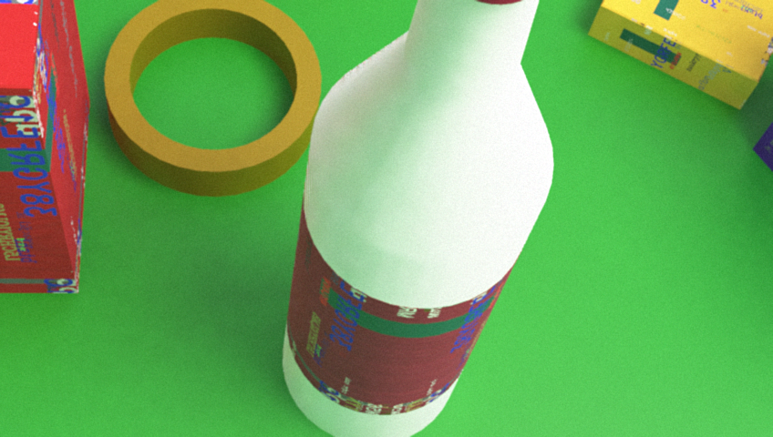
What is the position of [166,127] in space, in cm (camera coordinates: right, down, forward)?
(-10.2, -4.3, 61.5)

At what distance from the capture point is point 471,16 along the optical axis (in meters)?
0.32

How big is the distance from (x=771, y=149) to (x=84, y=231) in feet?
1.07

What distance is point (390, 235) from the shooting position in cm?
38.9

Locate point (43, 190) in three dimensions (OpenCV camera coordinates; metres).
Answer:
(-0.126, -0.010, 0.487)

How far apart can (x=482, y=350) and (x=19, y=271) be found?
0.20 m

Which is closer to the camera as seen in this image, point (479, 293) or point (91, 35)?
point (479, 293)

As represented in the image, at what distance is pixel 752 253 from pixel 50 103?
333 mm

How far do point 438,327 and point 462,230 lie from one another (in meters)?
0.07

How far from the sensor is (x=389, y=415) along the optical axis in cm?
52.4

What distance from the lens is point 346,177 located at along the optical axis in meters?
0.39

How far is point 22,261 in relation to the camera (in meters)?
0.54

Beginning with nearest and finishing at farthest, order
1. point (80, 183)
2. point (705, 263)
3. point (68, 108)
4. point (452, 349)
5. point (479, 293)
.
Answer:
1. point (479, 293)
2. point (452, 349)
3. point (68, 108)
4. point (80, 183)
5. point (705, 263)

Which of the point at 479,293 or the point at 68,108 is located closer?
the point at 479,293

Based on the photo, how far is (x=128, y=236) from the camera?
23.15 inches

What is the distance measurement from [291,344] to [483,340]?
0.329 feet

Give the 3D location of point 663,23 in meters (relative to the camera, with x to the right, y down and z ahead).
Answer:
(0.134, -0.095, 0.642)

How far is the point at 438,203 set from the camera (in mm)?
378

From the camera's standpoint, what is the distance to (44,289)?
0.57 m

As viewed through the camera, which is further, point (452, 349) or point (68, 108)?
point (68, 108)

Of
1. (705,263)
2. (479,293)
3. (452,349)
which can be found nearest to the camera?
(479,293)

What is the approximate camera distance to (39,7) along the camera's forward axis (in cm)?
44.3

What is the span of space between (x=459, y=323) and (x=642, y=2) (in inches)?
10.40
